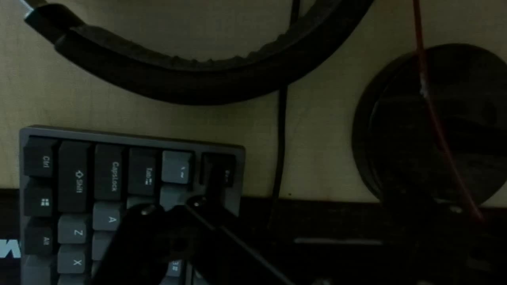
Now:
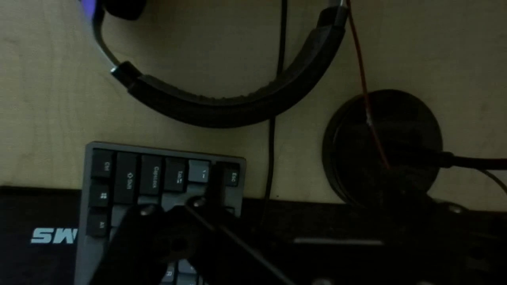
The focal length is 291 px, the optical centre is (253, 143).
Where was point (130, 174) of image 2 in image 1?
[79, 172]
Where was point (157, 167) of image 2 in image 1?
[116, 162]
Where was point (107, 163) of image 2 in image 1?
[45, 157]
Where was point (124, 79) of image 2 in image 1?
[48, 30]
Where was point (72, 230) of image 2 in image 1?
[18, 241]
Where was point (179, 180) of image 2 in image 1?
[148, 181]
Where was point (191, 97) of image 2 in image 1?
[158, 59]
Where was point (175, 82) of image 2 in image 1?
[143, 39]
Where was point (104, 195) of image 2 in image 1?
[46, 202]
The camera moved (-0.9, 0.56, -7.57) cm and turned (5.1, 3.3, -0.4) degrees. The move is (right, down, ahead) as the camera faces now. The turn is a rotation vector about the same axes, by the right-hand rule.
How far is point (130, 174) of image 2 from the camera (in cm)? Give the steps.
Match in image 1: (79, 172)
Lens distortion: small
Corrected for the turn = (79, 172) rotated by (-5.1, -3.3, 0.4) degrees = (53, 199)
Disparity in x = 53 - 130 = -77 px
Pixels from centre = 53 - 253 = -200 px
Depth = (focal length * move right - pixels from centre * move ahead) / disparity = (291 * (-0.9) - (-200) * (-7.57)) / (-77) = (-261.9 - 1514) / (-77) = -1775.9 / (-77) = 23.1 cm
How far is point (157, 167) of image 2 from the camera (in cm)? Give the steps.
Match in image 1: (116, 162)
Lens distortion: small
Corrected for the turn = (116, 162) rotated by (-5.1, -3.3, 0.4) degrees = (93, 188)
Disparity in x = 93 - 157 = -64 px
Pixels from centre = 93 - 253 = -160 px
Depth = (focal length * move right - pixels from centre * move ahead) / disparity = (291 * (-0.9) - (-160) * (-7.57)) / (-64) = (-261.9 - 1211.2) / (-64) = -1473.1 / (-64) = 23.0 cm
